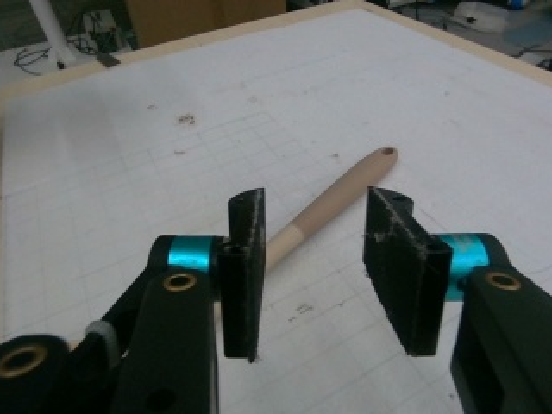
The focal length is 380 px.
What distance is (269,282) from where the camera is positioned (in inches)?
8.99

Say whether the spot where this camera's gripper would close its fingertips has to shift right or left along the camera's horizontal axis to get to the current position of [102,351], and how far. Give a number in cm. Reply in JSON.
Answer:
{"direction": "left", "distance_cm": 3.8}

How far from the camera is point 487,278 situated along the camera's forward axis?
6.6 centimetres

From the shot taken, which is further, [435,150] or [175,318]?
[435,150]

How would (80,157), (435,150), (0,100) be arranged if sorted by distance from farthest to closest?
(0,100) → (80,157) → (435,150)

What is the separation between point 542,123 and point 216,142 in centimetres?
29.0

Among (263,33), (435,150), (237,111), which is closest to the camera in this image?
(435,150)

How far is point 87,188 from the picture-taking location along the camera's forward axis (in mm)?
307

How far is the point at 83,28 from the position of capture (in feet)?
6.984

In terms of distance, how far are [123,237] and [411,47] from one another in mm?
406

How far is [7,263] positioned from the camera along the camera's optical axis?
0.256m

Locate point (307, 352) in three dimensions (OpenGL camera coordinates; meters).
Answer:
(0.017, -0.076, -0.195)

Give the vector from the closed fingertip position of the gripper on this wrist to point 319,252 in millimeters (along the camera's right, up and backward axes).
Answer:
(19, -23, -129)

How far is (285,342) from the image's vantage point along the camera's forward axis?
20.0 centimetres

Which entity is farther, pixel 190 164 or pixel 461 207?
pixel 190 164

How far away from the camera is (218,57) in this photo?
0.481 m

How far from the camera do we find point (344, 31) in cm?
51.8

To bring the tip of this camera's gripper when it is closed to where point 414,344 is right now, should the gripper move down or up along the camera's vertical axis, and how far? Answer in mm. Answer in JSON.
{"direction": "down", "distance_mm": 22}

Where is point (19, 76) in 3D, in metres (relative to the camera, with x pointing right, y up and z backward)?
(-1.389, 0.707, -2.022)

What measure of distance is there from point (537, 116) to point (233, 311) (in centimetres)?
37.3

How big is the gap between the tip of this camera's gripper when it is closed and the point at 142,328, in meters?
0.064

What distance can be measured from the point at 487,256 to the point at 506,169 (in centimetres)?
25.2

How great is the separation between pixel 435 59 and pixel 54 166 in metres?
0.420

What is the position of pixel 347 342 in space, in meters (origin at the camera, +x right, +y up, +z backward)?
(0.038, -0.072, -0.198)

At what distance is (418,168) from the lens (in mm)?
296

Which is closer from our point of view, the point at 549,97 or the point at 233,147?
the point at 233,147

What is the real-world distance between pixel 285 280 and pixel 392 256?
0.147 m
